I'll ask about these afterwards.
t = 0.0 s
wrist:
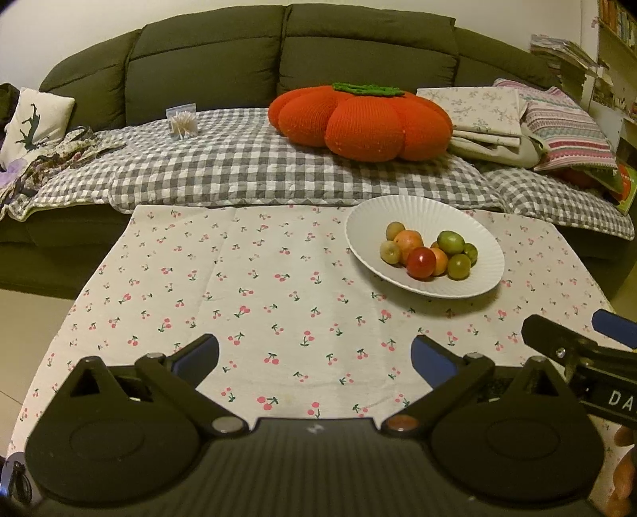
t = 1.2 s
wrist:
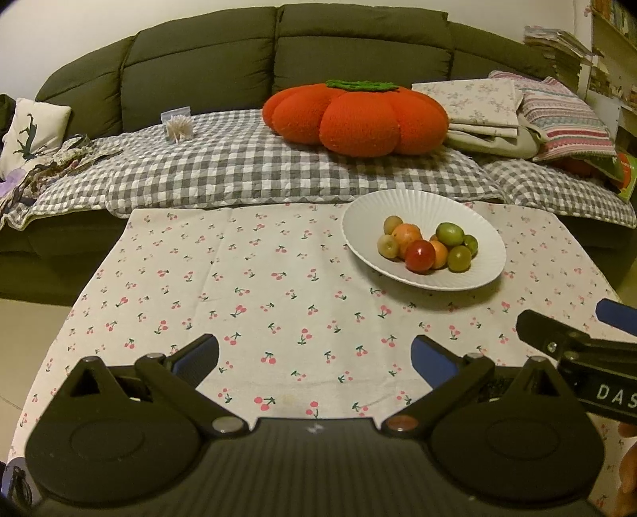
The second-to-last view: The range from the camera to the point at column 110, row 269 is 34.2 cm.
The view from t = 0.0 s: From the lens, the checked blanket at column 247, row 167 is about 46.1 cm away.
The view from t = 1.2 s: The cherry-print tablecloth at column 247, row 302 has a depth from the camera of 31.1 cm.
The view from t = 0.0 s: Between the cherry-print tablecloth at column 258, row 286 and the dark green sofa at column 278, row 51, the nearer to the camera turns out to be the cherry-print tablecloth.
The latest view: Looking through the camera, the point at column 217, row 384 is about 23.7 cm away.
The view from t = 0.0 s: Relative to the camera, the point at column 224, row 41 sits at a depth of 73.4 cm.
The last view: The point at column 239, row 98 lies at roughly 80.8 cm from the camera.
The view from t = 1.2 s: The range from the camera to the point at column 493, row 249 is 32.3 cm.
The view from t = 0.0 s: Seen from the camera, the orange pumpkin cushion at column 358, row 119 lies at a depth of 42.0 cm.
